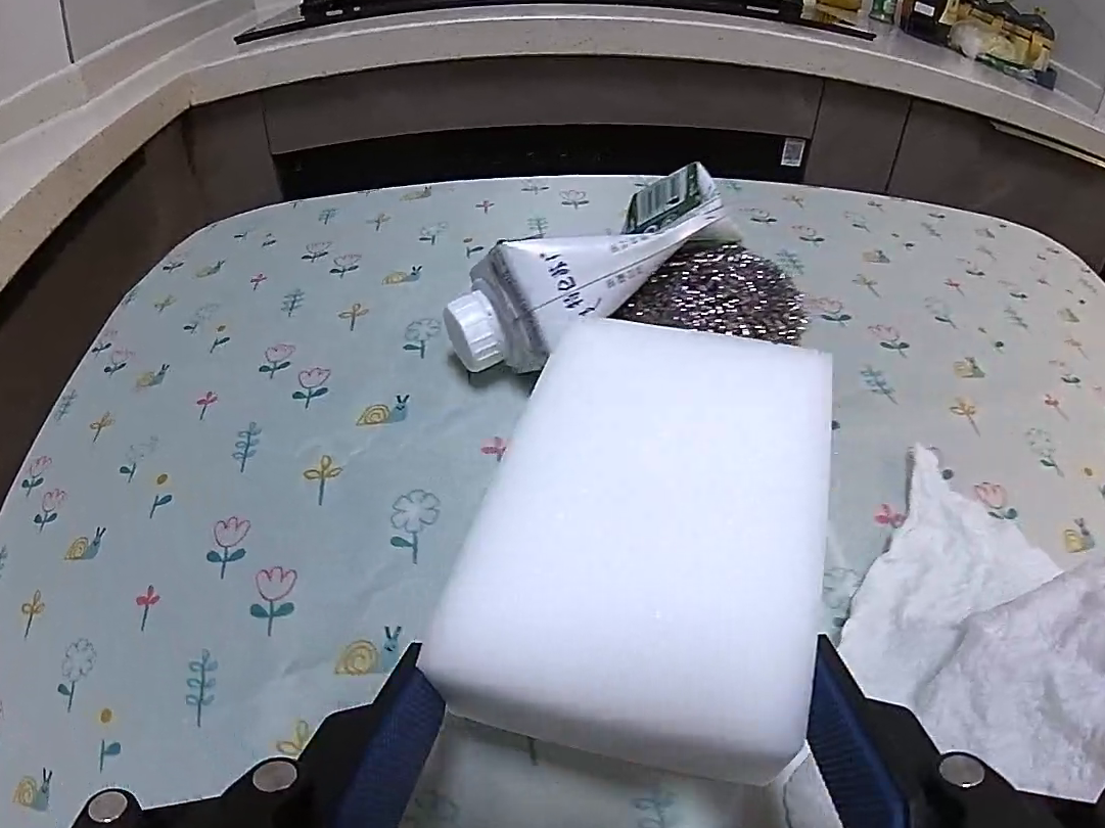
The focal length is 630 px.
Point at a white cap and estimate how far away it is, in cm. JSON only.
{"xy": [475, 332], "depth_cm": 21.1}
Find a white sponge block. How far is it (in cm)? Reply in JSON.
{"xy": [641, 533], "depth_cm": 11.8}
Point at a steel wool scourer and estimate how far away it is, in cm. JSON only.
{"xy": [714, 291], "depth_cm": 21.7}
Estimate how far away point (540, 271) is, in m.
0.195
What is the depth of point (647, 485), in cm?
12.5
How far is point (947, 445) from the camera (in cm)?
22.6
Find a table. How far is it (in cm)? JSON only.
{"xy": [201, 429], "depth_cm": 21.7}
